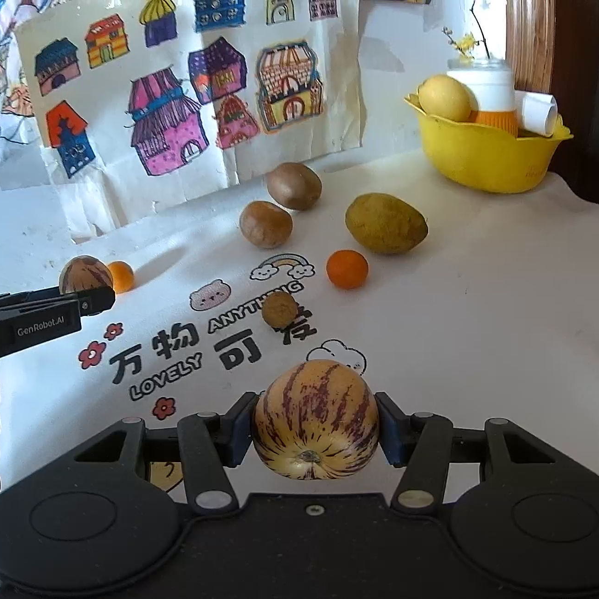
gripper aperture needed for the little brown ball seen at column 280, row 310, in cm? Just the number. 2.8
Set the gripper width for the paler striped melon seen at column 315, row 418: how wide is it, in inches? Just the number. 1.7
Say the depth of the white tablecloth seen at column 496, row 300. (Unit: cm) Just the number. 26.0
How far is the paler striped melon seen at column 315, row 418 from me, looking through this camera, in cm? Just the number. 11.0
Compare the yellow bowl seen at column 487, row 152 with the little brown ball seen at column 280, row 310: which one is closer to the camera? little brown ball
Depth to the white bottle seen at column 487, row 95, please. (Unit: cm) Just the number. 28.6
